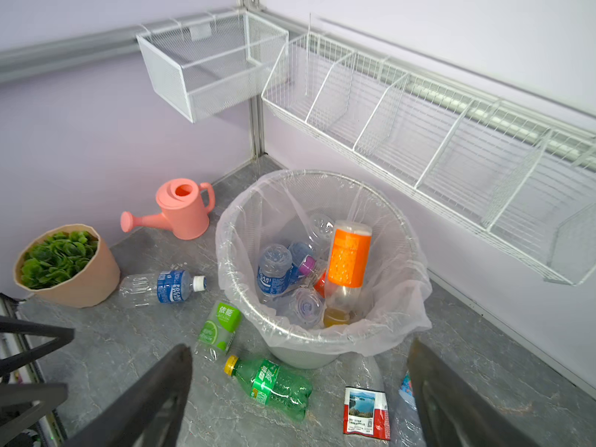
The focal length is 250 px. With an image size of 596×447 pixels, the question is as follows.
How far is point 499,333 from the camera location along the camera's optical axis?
579 millimetres

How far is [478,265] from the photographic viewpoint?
1.843 feet

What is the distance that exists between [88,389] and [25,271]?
229mm

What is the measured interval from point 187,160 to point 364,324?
617 millimetres

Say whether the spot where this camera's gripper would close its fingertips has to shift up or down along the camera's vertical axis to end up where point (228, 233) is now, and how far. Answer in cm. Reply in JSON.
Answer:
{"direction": "up", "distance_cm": 3.7}

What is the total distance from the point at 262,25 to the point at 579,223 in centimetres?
66.9

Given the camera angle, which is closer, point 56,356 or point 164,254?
point 56,356

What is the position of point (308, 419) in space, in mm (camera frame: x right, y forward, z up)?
(19, 460, -329)

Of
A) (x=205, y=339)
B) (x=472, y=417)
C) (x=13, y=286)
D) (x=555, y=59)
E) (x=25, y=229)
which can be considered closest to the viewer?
(x=472, y=417)

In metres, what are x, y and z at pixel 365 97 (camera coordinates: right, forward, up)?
(0.141, 0.513, 0.244)

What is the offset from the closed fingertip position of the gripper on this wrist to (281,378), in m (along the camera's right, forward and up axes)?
(-0.029, 0.357, -0.208)

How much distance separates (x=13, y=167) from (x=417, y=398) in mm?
666

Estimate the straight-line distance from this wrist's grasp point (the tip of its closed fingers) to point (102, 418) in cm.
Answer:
5.9

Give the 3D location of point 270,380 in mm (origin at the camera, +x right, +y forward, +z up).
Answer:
(-47, 441, -254)

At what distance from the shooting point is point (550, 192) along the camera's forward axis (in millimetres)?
390

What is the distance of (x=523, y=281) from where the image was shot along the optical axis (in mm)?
514

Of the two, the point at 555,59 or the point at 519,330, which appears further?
the point at 519,330

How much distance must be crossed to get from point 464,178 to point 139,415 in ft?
1.787

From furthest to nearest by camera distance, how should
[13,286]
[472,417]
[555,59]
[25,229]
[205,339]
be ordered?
[13,286] → [25,229] → [205,339] → [555,59] → [472,417]

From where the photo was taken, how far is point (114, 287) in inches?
21.95

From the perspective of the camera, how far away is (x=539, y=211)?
0.411 m

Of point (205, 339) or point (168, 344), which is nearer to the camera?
point (205, 339)

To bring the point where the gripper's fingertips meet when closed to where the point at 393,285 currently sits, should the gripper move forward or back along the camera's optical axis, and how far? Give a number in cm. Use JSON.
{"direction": "forward", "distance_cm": 26.7}

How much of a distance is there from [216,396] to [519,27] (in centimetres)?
70.7

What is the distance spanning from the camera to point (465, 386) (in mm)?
72

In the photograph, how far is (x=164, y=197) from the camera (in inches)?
22.77

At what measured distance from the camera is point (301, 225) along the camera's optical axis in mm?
492
